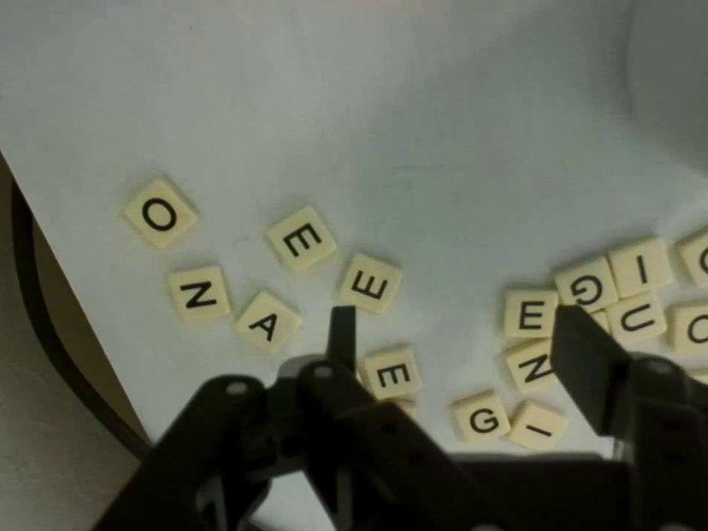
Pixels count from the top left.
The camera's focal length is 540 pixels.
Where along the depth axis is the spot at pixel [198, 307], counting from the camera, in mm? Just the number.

199

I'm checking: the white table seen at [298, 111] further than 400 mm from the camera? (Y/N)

N.

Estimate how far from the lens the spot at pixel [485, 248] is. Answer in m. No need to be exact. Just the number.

0.19

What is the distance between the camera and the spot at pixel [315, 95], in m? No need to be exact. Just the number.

0.17

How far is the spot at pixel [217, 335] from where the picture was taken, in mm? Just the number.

205

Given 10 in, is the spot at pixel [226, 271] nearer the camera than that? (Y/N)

Y.

